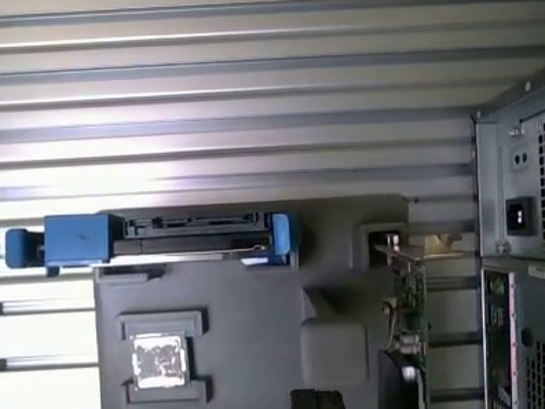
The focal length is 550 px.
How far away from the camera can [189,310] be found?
0.363 meters

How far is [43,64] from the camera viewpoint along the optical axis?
38.0cm

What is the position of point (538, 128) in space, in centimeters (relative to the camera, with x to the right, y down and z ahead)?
(15.2, -4.3, 31.1)

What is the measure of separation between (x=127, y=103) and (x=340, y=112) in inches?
5.76

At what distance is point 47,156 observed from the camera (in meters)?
0.377

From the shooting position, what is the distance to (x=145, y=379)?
0.352 meters

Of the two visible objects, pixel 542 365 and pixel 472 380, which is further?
pixel 472 380

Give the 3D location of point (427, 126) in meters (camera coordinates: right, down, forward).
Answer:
(0.106, -0.053, 0.376)

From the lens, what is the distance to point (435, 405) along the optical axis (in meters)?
0.368

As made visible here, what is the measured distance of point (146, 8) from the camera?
381 mm

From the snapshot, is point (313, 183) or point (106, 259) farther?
point (313, 183)

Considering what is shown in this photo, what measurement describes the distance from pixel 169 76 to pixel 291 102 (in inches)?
3.34

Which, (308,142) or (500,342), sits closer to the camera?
(500,342)

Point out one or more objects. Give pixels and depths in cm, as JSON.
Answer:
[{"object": "grey holder", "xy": [251, 318], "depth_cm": 36.4}]

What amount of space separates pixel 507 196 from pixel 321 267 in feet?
0.427

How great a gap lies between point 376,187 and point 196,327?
0.505 ft

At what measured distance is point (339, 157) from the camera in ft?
1.233

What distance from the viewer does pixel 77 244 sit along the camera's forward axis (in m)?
0.217
